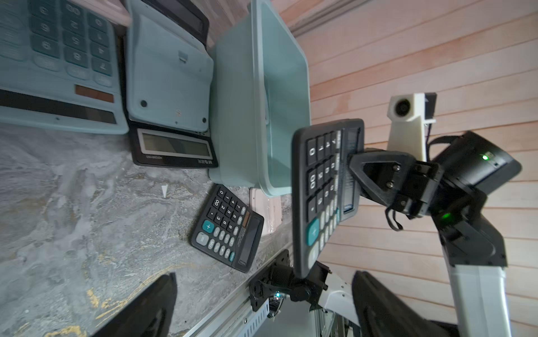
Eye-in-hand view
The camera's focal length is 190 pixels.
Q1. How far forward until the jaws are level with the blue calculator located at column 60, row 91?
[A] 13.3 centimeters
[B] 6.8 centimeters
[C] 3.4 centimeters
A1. [A]

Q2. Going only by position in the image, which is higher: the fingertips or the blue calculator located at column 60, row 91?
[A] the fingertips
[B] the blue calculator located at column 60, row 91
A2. [B]

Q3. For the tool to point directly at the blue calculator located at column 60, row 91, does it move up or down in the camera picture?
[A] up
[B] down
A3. [A]

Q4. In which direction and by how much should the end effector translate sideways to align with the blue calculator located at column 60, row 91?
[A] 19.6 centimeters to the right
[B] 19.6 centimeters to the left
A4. [B]

